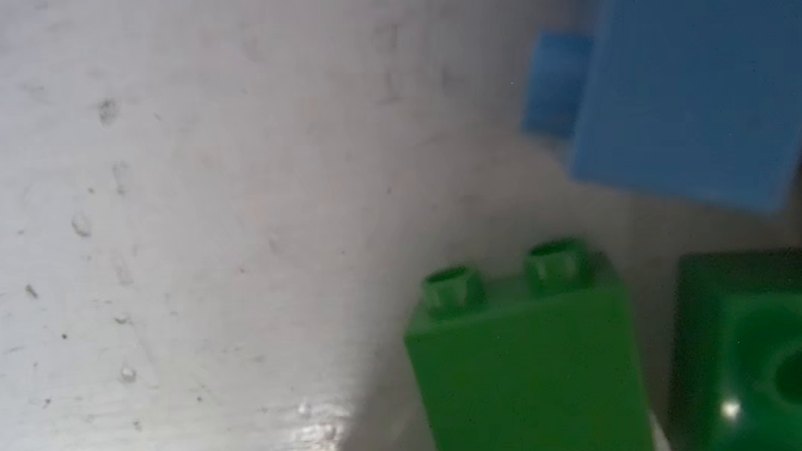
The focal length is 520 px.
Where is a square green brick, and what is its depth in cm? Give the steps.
Pixel: (520, 348)
Opposite edges: (428, 419), (642, 380)
Size in the image = sqrt((642 - 428)**2 + (419 - 380)**2) = 218 px
Actual size ~ 3.1 cm
Distance from the camera = focal length * actual size / size in the image = 520 * 3.1 / 218 = 7.4 cm
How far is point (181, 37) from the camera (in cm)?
8.3
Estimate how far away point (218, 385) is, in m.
0.104
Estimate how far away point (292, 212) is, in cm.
8.9
